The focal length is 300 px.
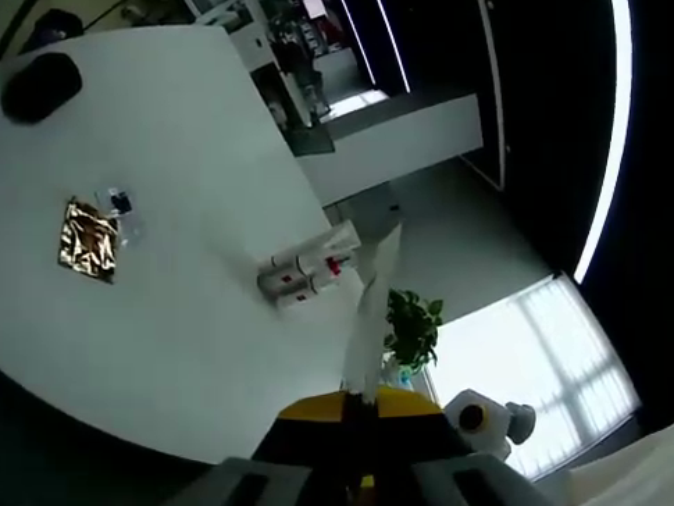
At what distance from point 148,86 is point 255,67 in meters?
2.102

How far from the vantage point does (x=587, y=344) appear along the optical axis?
1926 millimetres

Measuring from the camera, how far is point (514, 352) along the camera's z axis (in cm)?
224.3

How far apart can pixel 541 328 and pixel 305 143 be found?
2.746 m

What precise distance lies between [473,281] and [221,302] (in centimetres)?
295.7

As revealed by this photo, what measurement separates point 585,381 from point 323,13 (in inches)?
242.56

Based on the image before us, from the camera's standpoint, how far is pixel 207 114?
518 millimetres

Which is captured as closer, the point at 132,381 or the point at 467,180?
the point at 132,381

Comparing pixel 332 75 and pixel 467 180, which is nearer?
pixel 467 180

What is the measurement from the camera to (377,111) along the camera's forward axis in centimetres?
299.4

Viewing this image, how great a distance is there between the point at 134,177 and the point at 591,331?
3.288 metres

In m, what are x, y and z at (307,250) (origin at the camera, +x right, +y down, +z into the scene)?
(-0.049, -0.004, 0.495)

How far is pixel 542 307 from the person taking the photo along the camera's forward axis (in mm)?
2378

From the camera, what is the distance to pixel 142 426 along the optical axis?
6.74 inches

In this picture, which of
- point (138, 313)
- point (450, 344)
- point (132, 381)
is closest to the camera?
point (132, 381)

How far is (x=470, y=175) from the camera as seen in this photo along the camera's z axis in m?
3.804

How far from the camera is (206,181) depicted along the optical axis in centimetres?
44.5

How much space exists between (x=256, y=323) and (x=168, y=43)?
1.850ft

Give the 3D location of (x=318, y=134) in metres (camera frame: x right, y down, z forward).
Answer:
(-0.164, -1.001, 2.338)

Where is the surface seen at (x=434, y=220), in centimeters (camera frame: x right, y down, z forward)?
(120.5, -40.9, 349.9)

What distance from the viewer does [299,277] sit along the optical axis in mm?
496

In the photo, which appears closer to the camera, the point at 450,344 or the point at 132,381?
the point at 132,381

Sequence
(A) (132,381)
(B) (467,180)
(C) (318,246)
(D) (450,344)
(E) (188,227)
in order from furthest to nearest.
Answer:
1. (B) (467,180)
2. (D) (450,344)
3. (C) (318,246)
4. (E) (188,227)
5. (A) (132,381)
